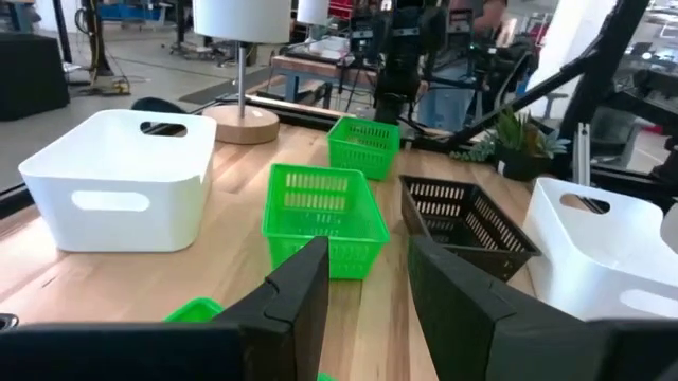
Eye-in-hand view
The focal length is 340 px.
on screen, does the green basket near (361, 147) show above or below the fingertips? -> above
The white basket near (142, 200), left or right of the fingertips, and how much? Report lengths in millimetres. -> left: 194 mm
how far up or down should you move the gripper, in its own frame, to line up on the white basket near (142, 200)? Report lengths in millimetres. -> down: 58 mm
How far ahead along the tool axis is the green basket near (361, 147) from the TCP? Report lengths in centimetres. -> around 43.6 cm
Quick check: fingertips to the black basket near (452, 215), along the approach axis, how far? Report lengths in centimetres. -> around 33.7 cm
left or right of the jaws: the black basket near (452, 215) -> right
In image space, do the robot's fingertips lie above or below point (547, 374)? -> above
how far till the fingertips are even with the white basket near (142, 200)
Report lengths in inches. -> around 7.7 in
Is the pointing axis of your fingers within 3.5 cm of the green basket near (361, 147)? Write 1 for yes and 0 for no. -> 0
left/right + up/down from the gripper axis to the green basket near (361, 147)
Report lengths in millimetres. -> right: 20 mm, down: 62 mm
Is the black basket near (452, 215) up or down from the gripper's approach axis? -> down
